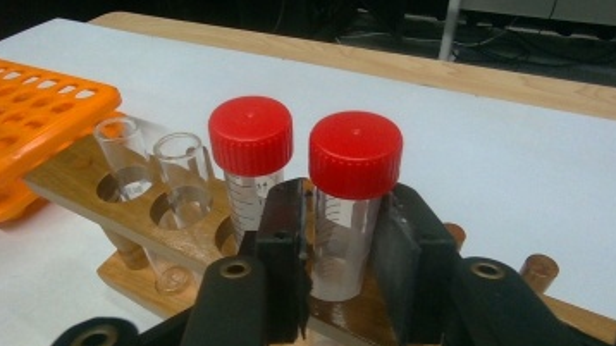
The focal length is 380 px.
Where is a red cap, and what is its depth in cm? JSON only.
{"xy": [250, 121], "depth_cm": 9.0}
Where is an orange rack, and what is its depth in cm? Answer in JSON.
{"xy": [18, 109], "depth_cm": 27.2}
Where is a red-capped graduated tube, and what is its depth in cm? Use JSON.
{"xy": [357, 142], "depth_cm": 7.0}
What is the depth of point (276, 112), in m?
0.092
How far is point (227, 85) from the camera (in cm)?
37.3
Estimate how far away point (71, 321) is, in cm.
19.9
